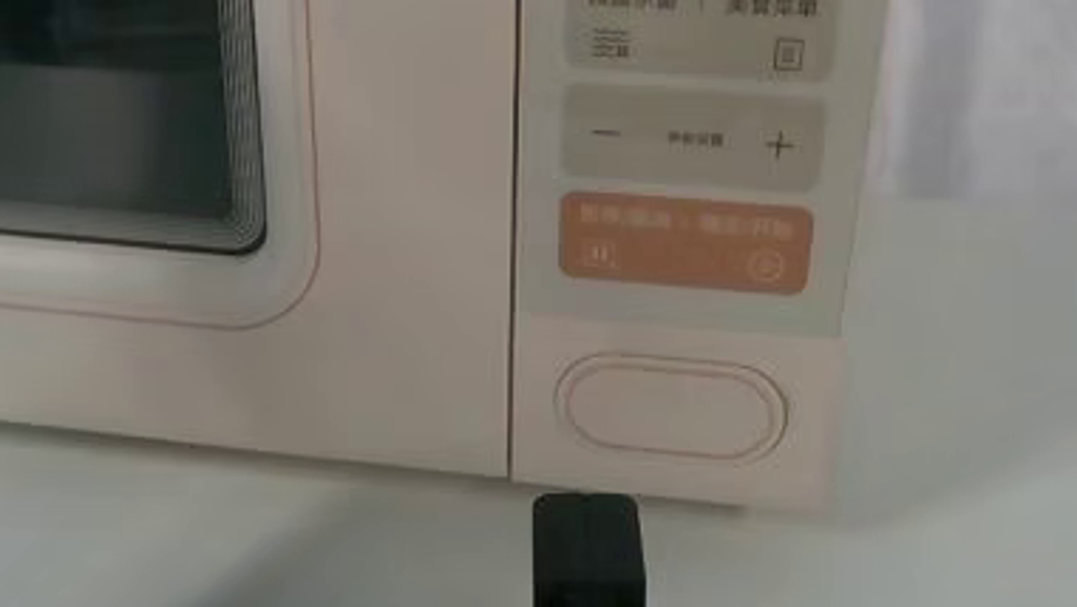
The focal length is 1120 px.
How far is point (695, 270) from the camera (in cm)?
26.6
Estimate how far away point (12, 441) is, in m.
0.33
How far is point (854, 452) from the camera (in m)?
0.34
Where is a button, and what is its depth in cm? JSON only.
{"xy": [673, 404], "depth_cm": 28.1}
